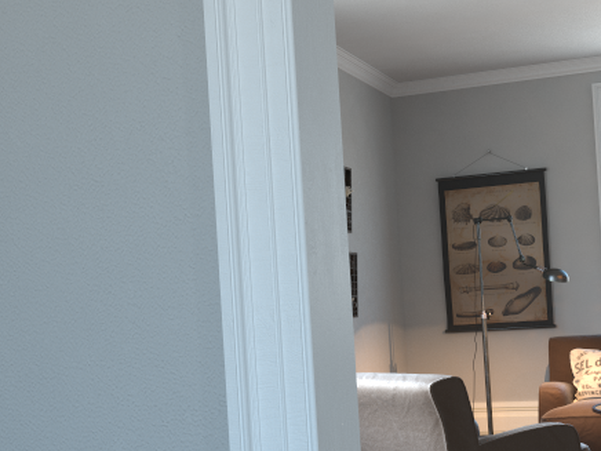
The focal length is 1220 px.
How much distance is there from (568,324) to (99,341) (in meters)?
7.22

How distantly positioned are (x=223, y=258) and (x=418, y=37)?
6053 millimetres

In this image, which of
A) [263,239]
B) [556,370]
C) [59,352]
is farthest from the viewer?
[556,370]

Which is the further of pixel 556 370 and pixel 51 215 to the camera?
pixel 556 370

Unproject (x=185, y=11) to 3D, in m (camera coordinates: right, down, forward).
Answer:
(-0.18, -0.34, 1.95)

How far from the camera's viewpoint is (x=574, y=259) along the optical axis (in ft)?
29.0

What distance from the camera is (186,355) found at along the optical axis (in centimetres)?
192

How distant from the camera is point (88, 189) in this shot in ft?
6.54

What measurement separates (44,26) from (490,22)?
18.8 feet

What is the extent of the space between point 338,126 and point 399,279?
23.4 ft

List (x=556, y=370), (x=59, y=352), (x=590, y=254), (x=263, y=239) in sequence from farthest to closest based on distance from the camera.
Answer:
(x=590, y=254)
(x=556, y=370)
(x=59, y=352)
(x=263, y=239)

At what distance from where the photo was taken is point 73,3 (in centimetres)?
202

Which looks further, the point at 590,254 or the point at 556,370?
the point at 590,254

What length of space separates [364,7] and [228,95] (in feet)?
16.7

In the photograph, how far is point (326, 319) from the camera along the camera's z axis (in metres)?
1.92

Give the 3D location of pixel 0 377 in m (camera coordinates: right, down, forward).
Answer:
(-0.51, 0.26, 2.03)

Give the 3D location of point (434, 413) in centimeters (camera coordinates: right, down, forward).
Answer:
(55, 77, 501)

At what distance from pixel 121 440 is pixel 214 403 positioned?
0.18 metres

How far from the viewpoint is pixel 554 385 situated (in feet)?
25.4

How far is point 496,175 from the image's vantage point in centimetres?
900

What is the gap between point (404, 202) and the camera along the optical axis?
9.26 m

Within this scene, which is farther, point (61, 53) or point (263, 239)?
point (61, 53)

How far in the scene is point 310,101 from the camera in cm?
194
